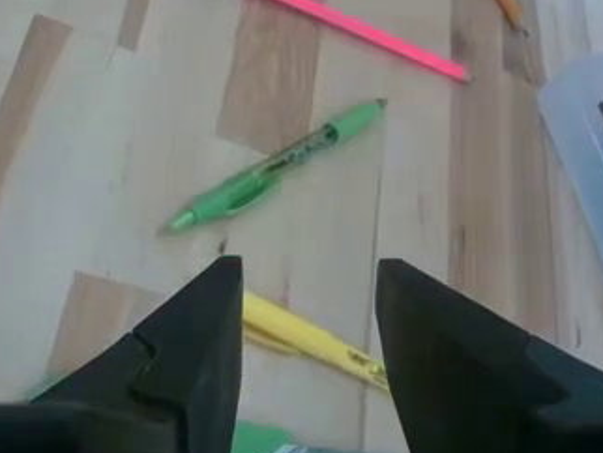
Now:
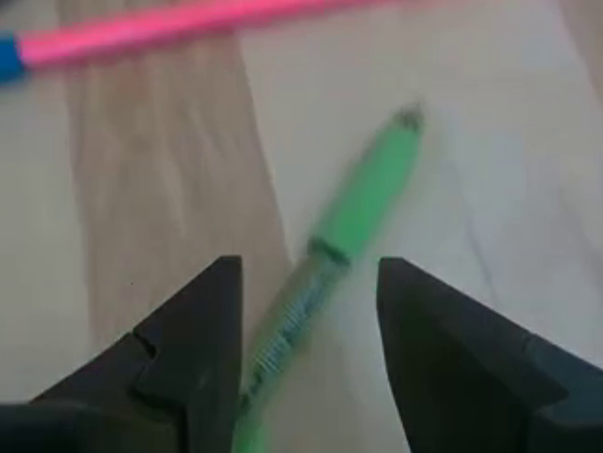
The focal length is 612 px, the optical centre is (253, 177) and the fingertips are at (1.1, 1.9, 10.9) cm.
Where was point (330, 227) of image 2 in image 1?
[334, 122]
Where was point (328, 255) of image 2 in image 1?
[328, 131]
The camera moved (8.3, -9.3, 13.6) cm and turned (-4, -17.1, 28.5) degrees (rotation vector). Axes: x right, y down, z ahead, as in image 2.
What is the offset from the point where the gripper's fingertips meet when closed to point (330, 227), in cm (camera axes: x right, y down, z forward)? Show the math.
Match in image 1: (334, 122)
Lens distortion: small
With the camera's turn undone = (334, 122) rotated by (4, 17.1, -28.5) degrees = (475, -9)
Shift in y = -9 - 227 = -236 px
Pixels from centre = -9 - 177 = -186 px
Depth = (focal length * move down - pixels from centre * move ahead) / shift = (612 * (-9.3) - (-186) * 13.6) / (-236) = (-5691.6 - (-2529.6)) / (-236) = -3162 / (-236) = 13.4 cm
Right of the camera = (x - centre x) * depth / focal length = (330 - 253) * 13.4 / 612 = 1.7 cm
Down from the camera = (y - centre y) * depth / focal length = (227 - 177) * 13.4 / 612 = 1.1 cm
Offset = (right, down, depth) - fingertips = (1.7, 1.1, 13.4) - (1.1, 1.9, 10.9) = (0.6, -0.8, 2.5) cm
Between the fingers? no
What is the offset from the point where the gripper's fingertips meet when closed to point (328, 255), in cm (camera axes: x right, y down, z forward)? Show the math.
Match in image 1: (328, 131)
Lens distortion: small
With the camera's turn undone = (328, 131) rotated by (4, 17.1, -28.5) degrees = (474, 4)
Shift in y = 4 - 255 = -251 px
Pixels from centre = 4 - 177 = -173 px
Depth = (focal length * move down - pixels from centre * move ahead) / shift = (612 * (-9.3) - (-173) * 13.6) / (-251) = (-5691.6 - (-2352.8)) / (-251) = -3338.8 / (-251) = 13.3 cm
Right of the camera = (x - centre x) * depth / focal length = (328 - 253) * 13.3 / 612 = 1.6 cm
Down from the camera = (y - centre y) * depth / focal length = (255 - 177) * 13.3 / 612 = 1.7 cm
Offset = (right, down, depth) - fingertips = (1.6, 1.7, 13.3) - (1.1, 1.9, 10.9) = (0.5, -0.2, 2.4) cm
Between the fingers? no
